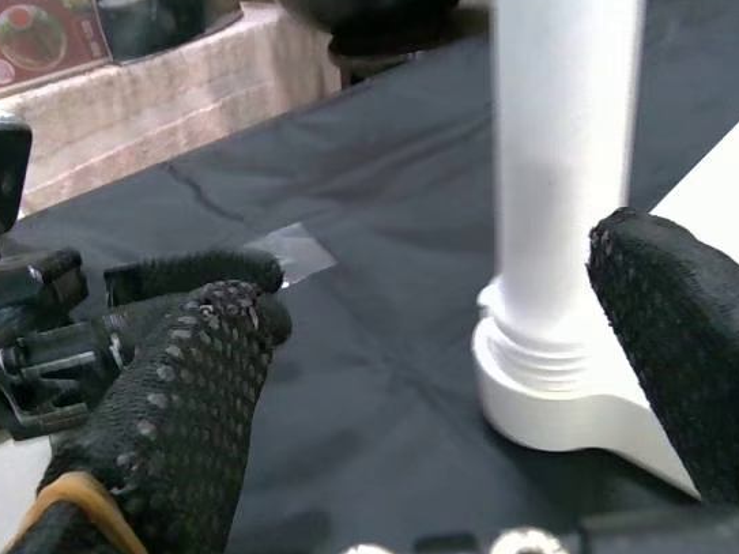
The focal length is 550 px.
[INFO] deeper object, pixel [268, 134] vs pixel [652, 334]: pixel [268, 134]
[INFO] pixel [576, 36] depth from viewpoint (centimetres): 14.3
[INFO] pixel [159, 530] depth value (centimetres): 6.2
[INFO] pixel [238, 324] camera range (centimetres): 9.0
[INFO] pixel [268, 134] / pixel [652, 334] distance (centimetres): 51.1
